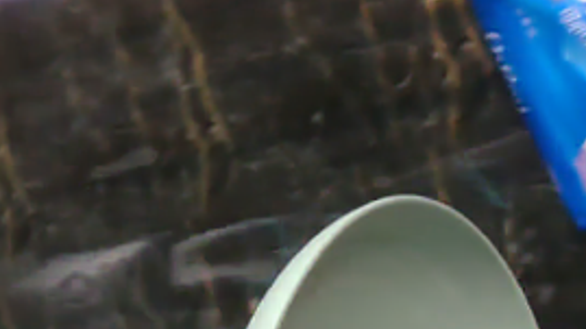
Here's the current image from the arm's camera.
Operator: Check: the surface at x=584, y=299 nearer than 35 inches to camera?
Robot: yes
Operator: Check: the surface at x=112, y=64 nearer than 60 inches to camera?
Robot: yes
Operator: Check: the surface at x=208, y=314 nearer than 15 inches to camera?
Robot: no
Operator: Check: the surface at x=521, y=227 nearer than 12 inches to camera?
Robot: no
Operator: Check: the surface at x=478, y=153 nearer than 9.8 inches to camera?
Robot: no
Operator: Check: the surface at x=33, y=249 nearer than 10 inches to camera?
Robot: no
